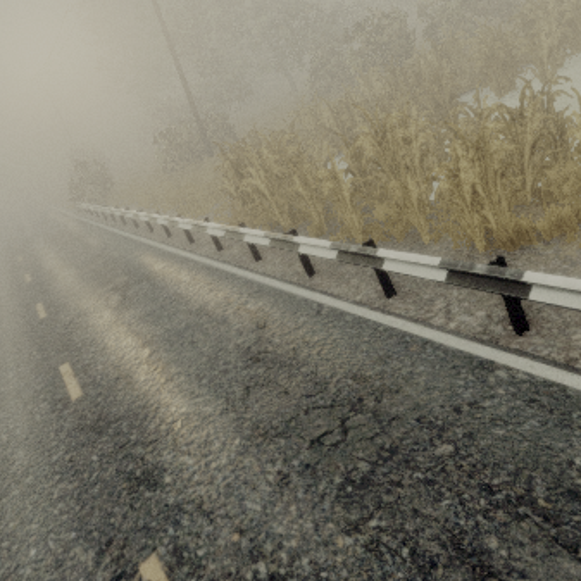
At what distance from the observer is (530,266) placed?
7.02m

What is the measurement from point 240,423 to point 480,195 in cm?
441

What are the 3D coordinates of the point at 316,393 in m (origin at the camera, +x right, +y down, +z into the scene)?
(0.23, 1.08, 6.08)

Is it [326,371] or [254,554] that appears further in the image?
[326,371]

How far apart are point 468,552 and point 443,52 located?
15.6 m

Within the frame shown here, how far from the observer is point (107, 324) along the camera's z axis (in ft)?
35.3

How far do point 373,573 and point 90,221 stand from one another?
967 inches

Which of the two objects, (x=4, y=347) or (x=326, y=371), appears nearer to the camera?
(x=326, y=371)

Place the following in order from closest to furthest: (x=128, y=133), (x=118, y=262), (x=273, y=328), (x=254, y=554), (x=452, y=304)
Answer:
(x=254, y=554), (x=452, y=304), (x=273, y=328), (x=118, y=262), (x=128, y=133)

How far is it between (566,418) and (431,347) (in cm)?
165

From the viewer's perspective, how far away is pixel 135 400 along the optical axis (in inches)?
295

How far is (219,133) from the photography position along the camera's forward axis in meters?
26.2

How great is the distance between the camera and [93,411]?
304 inches

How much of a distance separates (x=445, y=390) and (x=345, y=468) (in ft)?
3.97

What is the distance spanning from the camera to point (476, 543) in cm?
393

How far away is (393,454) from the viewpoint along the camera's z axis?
4.90m

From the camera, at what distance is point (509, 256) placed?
24.4 ft

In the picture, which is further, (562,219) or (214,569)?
(562,219)

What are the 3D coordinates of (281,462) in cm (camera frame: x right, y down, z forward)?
(-12, 157, 530)

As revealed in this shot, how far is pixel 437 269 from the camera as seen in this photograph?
616 centimetres

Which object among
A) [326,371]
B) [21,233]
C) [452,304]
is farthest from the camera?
[21,233]

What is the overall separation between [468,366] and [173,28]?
102ft

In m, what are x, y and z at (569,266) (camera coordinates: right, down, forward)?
(3.12, -0.32, 6.70)
